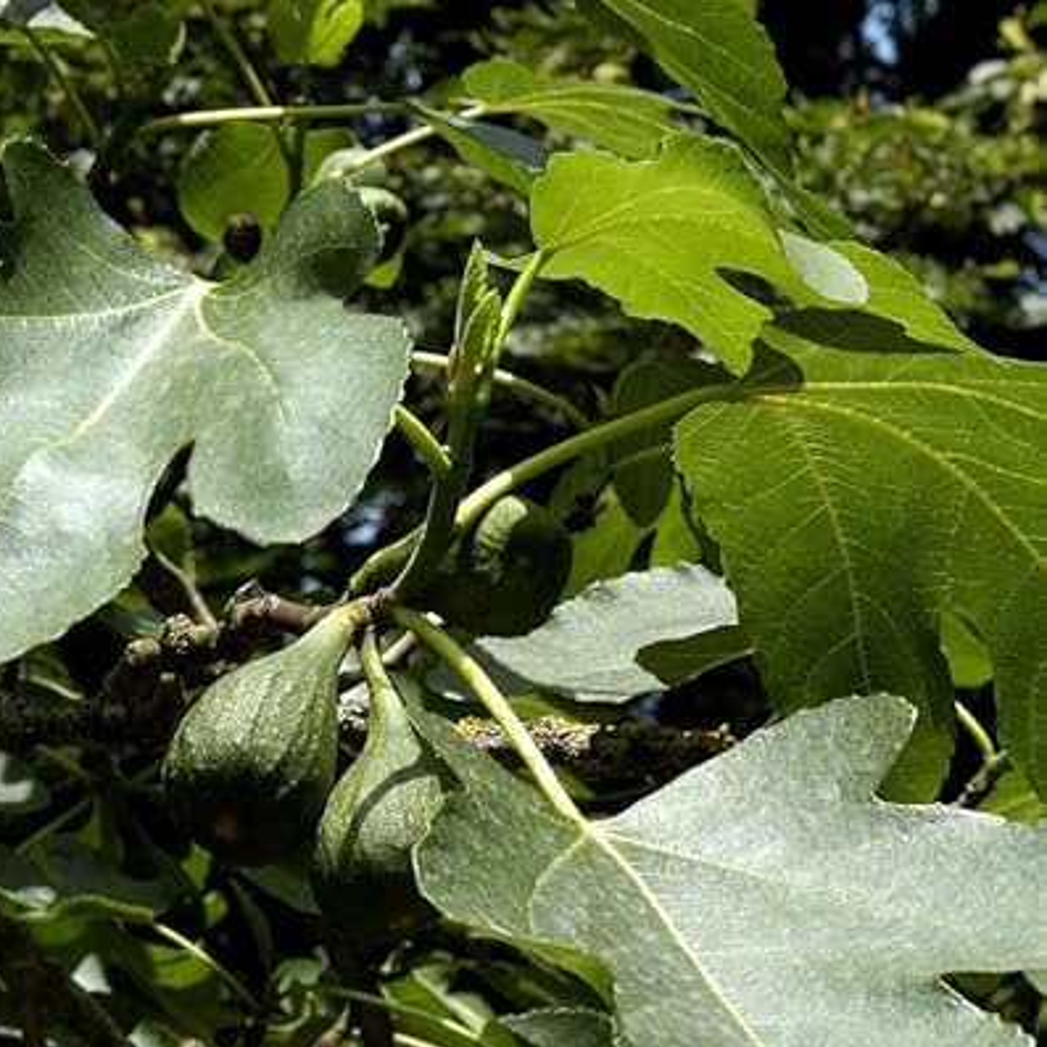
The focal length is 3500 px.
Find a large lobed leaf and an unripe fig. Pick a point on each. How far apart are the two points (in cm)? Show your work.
Large lobed leaf: pixel (56, 418), depth ≈ 65.3 cm
Unripe fig: pixel (378, 829), depth ≈ 63.3 cm
Gap across the image ≈ 9.7 cm
Depth gap = 65.3 - 63.3 = 2.0 cm
Total distance = sqrt(gap across the image^2 + depth gap^2) = sqrt(9.7^2 + 2.0^2) = 9.9 cm
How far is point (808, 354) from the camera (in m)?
0.713
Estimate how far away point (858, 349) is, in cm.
69.7
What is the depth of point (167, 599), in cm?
90.7
